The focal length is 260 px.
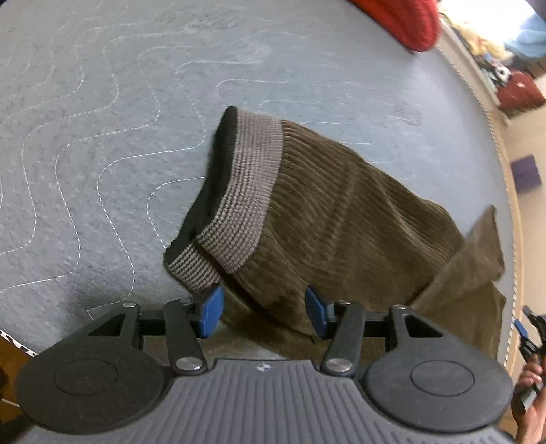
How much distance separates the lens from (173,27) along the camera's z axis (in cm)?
25.1

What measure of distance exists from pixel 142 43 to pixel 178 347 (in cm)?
33.9

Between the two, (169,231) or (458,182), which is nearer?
(169,231)

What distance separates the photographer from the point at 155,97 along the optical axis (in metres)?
0.23

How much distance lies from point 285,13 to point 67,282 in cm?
53.4

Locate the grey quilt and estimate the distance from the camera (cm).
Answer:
(102, 154), 19.7 cm

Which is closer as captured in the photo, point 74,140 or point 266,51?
point 74,140

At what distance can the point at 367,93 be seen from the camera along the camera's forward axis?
39.3 centimetres

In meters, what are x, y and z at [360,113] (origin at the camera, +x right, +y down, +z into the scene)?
(0.151, -0.188, 0.366)

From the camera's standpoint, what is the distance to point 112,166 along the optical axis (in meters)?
0.20

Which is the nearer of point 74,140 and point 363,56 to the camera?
point 74,140

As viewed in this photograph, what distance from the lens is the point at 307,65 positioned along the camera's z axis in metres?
0.34

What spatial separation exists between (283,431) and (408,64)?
831 mm

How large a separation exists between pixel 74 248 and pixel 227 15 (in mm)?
389

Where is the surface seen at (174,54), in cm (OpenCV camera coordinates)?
(-11.5, -21.5, 24.5)

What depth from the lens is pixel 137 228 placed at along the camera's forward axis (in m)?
0.20

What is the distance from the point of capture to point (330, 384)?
52mm

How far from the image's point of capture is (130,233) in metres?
0.20
